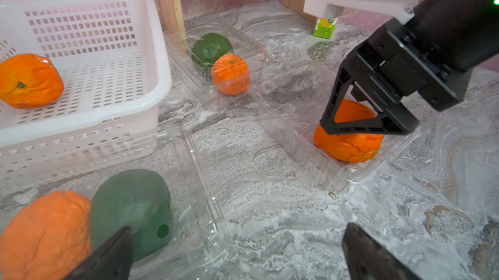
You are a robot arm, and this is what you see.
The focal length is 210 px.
(1) In the left-right direction, how far is the bright lumpy orange near (44, 245) from the fingers? No need to be exact. Reply in plain English.
Solution: About 135 mm to the left.
(2) In the left-right direction, how far is the green fruit near (131, 200) from the fingers? No need to be exact. Reply in plain English.
Solution: About 81 mm to the left.
(3) How far does the TCP still need to travel forward to reach the level of the green fruit near (131, 200)? No need to be exact. Reply in plain English.
Solution: Estimated 53 mm.
(4) Along the gripper's axis, how far is the bright lumpy orange near (44, 245) ahead of the jaws? No need to be exact. Reply in plain English.
Solution: The bright lumpy orange near (44, 245) is 31 mm ahead.
(5) In the tool frame, what's the up-or-down component of the offset to the bright lumpy orange near (44, 245) from the tool axis? No need to be exact. Reply in plain English.
Solution: Target offset 55 mm down.
